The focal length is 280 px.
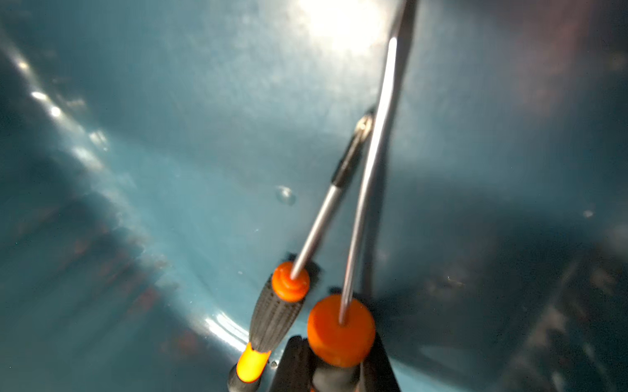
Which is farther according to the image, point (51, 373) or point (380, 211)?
point (51, 373)

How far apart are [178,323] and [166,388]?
2.6 centimetres

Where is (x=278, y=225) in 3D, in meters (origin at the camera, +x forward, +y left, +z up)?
(0.079, 0.009, -0.008)

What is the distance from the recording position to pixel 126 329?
0.402 ft

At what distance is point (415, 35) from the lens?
4.3 cm

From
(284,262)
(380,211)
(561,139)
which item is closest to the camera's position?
(561,139)

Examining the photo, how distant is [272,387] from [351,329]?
2.6 centimetres

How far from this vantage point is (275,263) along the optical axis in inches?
3.55

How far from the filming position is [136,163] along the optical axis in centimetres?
8.3

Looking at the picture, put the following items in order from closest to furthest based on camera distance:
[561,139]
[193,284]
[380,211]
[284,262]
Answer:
1. [561,139]
2. [380,211]
3. [284,262]
4. [193,284]

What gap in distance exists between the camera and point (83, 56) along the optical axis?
6.5 centimetres

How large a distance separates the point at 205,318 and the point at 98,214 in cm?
6.3

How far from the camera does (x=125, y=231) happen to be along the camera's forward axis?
0.111 meters

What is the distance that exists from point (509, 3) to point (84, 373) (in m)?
0.163

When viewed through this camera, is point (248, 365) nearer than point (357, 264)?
No

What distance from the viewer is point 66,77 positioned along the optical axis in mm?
71

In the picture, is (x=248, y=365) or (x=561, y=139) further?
(x=248, y=365)

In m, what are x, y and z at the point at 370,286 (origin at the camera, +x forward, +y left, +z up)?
(0.080, -0.017, -0.025)

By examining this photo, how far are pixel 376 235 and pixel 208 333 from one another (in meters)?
0.114

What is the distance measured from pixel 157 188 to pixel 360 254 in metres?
0.063

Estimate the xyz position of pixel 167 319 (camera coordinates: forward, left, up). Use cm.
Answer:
(13.3, 6.7, -5.4)

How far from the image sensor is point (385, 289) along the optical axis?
0.079m

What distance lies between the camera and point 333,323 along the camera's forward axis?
0.084m
